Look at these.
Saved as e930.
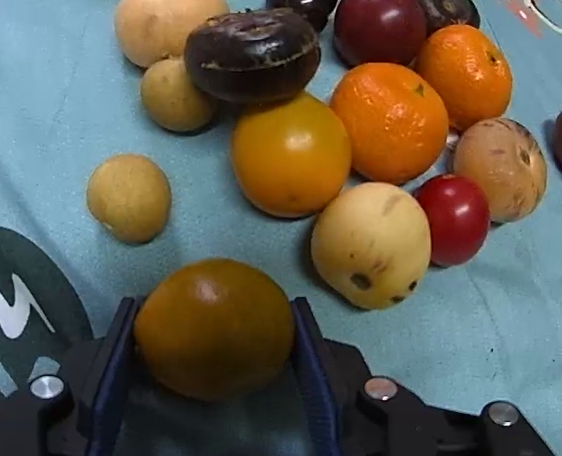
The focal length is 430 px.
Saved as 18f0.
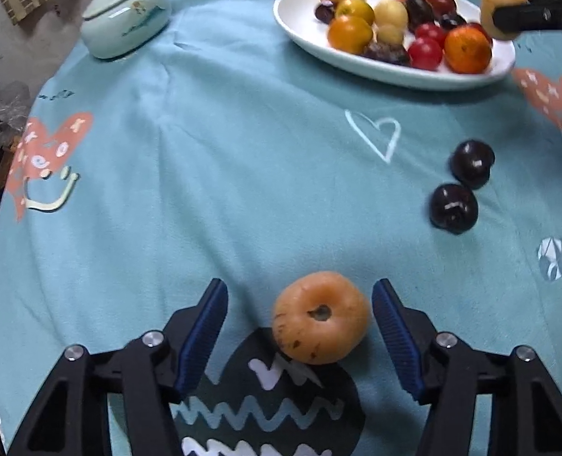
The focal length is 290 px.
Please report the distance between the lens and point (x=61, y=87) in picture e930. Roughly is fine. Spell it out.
Fourteen centimetres

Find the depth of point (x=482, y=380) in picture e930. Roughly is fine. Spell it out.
Fourteen centimetres

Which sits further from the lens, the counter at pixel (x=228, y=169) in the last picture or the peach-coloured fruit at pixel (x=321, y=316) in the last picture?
The counter

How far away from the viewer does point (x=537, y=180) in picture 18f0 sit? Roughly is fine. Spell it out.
Fifteen centimetres

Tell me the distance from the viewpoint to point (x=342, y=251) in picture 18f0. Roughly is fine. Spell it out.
Sixteen centimetres

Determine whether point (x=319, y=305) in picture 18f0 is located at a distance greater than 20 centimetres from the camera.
No

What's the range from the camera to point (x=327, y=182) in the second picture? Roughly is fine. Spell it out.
Seventeen centimetres

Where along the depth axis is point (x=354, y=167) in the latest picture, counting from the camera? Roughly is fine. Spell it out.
Eighteen centimetres

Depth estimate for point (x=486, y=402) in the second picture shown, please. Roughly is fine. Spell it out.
Eleven centimetres

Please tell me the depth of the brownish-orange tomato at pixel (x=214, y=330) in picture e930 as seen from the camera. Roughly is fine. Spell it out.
Ten centimetres

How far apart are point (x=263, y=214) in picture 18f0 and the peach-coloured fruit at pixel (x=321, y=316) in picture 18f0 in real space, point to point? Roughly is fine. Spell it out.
Eight centimetres

